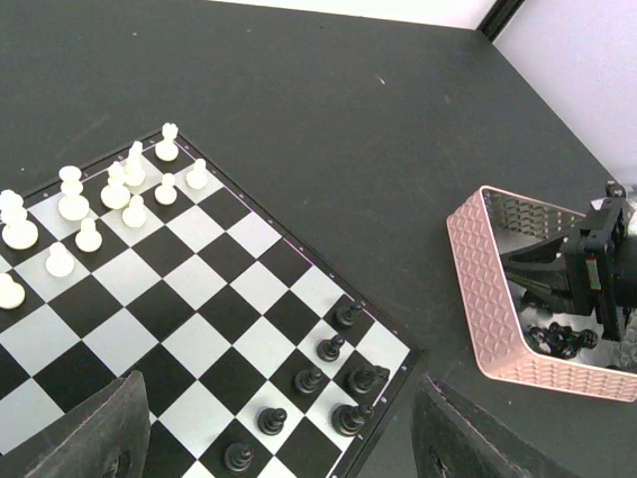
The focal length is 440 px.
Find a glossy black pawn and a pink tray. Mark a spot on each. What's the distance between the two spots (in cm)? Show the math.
Glossy black pawn: at (348, 417), depth ~ 27.0 cm
Pink tray: at (506, 358), depth ~ 32.9 cm
Difference across the image ~ 13.0 cm
Depth difference = 32.9 - 27.0 = 5.9 cm
Distance = sqrt(difference across the image**2 + depth difference**2) = sqrt(13.0**2 + 5.9**2) = 14.3 cm
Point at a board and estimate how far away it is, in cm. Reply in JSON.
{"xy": [208, 299], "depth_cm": 29.6}
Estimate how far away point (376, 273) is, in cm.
37.6
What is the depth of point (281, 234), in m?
0.347
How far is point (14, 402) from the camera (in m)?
0.228
